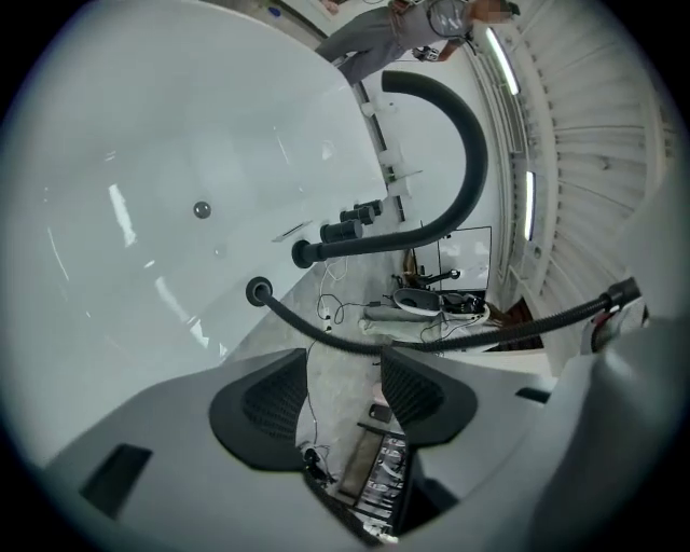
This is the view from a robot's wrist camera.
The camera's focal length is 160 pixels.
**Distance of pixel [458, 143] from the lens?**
~2487 millimeters

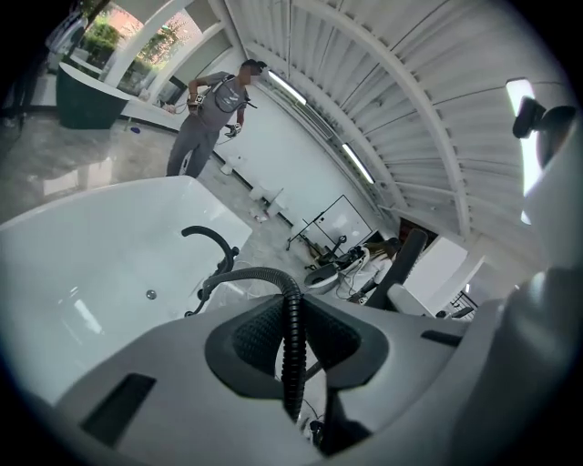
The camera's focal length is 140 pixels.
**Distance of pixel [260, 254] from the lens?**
~2134 millimeters

